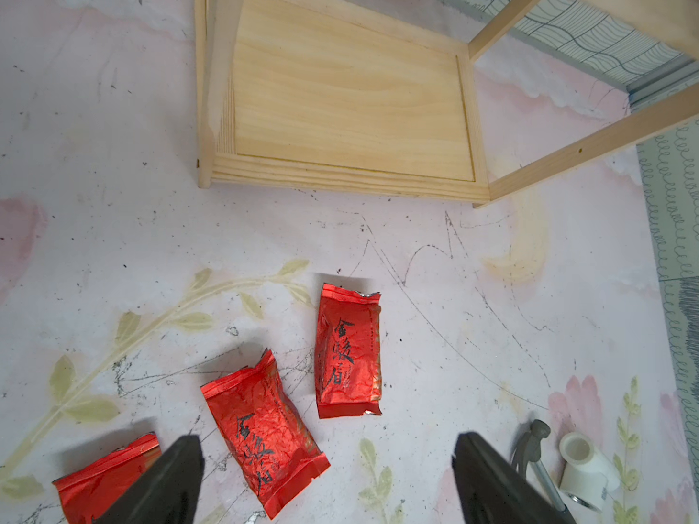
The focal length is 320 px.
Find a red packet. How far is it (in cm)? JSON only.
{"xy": [282, 460], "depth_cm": 22.5}
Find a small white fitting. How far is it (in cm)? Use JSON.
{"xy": [591, 479], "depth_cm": 34.3}
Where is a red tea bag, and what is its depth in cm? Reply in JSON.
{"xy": [90, 489], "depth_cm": 19.3}
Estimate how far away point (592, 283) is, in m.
0.449
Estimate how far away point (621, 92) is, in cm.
57.3
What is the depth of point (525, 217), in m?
0.412
